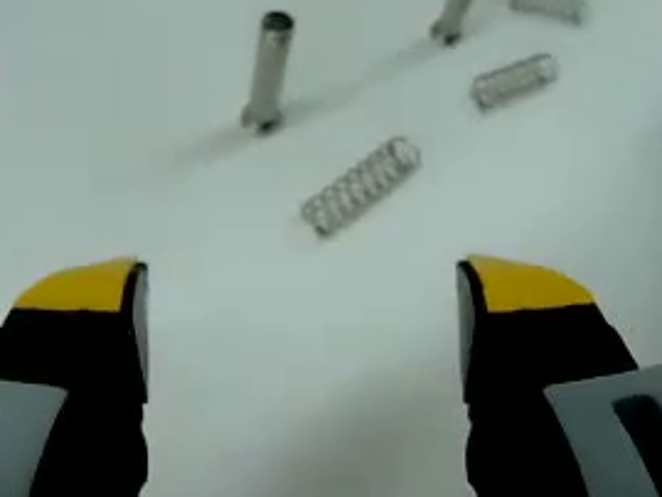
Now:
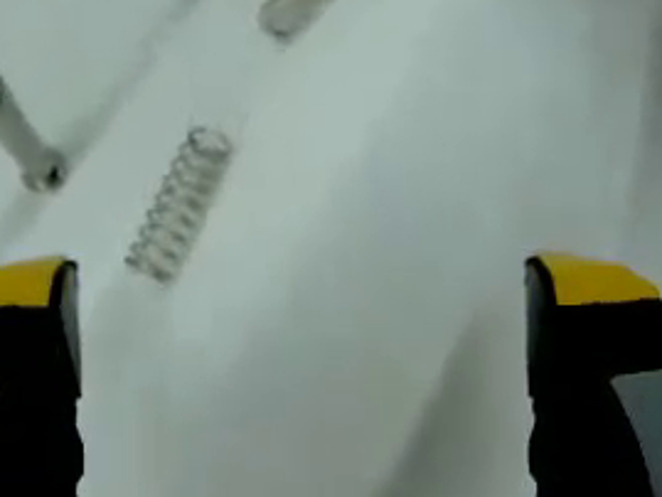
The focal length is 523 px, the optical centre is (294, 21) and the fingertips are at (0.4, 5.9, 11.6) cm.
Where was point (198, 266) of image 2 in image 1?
[350, 239]
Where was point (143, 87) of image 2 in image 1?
[366, 96]
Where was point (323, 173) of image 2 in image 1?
[474, 214]
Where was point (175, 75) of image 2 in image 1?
[394, 98]
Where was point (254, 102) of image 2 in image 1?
[445, 145]
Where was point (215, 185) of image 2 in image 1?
[389, 188]
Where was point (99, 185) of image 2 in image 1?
[299, 147]
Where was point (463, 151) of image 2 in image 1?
[579, 242]
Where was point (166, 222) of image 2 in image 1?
[342, 196]
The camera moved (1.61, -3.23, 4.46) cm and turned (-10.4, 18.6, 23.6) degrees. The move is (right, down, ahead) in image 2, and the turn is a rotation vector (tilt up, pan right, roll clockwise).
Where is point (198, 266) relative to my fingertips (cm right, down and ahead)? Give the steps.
In image 1: (350, 239)
Lens distortion: too large to triangulate
Depth ~ 14.8 cm
Right of the camera ~ -3.0 cm
Down from the camera ~ 7.6 cm
Offset = (right, down, depth) - fingertips = (-3.0, 7.6, 14.8) - (0.4, 5.9, 11.6) = (-3.4, 1.7, 3.2) cm
Between the fingers? no
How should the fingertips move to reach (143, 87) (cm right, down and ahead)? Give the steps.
In image 1: (366, 96)
Lens distortion: small
Without the rotation = (366, 96) rotated by (10.4, -18.6, -23.6) degrees = (204, 2)
Disparity in y = 2 - 87 = -85 px
Pixels from centre = 2 - 21 = -19 px
Depth = (focal length * move down - pixels from centre * move ahead) / disparity = (523 * (-3.23) - (-19) * 4.46) / (-85) = (-1689.29 - (-84.74)) / (-85) = -1604.55 / (-85) = 18.9 cm
Right of the camera ~ -5.6 cm
Down from the camera ~ 2.5 cm
Offset = (right, down, depth) - fingertips = (-5.6, 2.5, 18.9) - (0.4, 5.9, 11.6) = (-6.0, -3.4, 7.3) cm
Between the fingers? no
